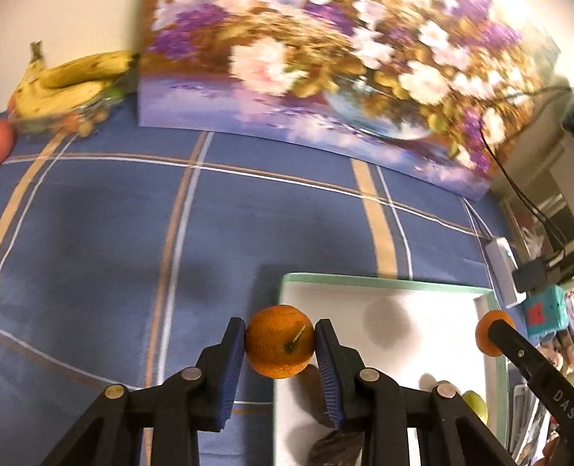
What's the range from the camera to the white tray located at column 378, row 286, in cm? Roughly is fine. 22 cm
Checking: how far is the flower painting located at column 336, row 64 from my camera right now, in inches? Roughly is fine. 10 in
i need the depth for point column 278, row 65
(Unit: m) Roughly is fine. 0.25 m
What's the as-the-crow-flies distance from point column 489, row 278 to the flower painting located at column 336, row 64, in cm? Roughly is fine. 38 cm
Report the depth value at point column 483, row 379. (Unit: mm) 218 mm
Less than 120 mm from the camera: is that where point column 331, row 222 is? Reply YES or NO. NO
